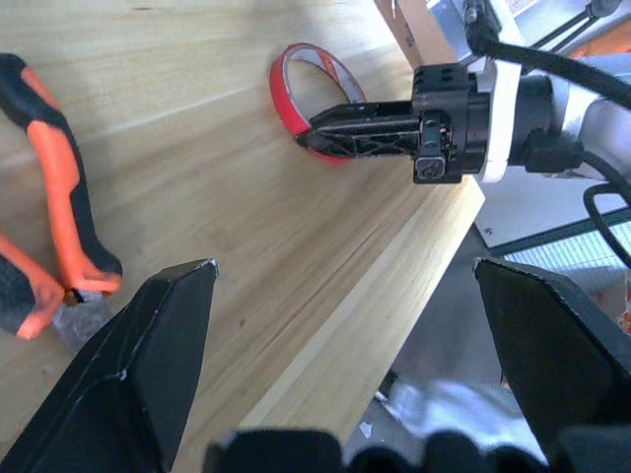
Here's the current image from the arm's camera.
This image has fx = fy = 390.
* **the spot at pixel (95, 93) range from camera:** 17.5 cm.
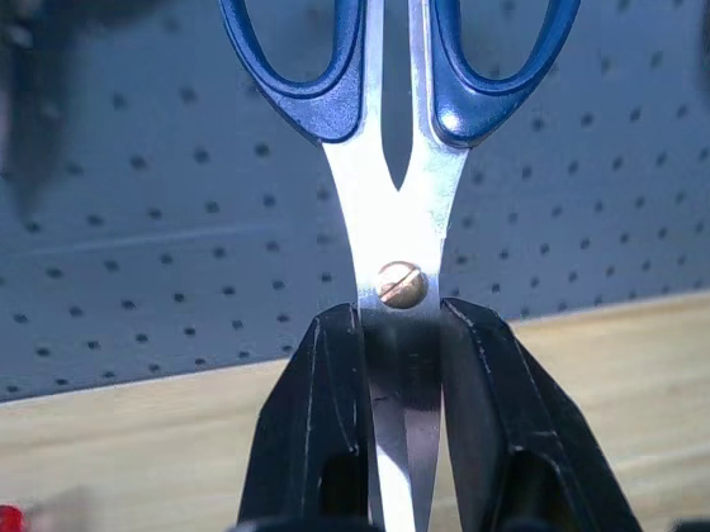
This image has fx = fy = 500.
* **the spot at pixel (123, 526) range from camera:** 23.6 cm.
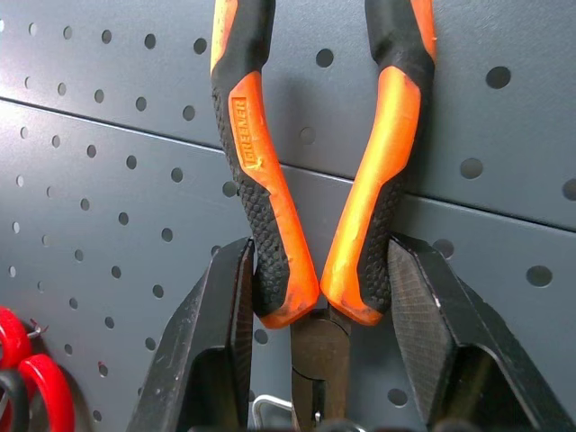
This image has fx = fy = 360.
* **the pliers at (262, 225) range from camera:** 8.5 cm.
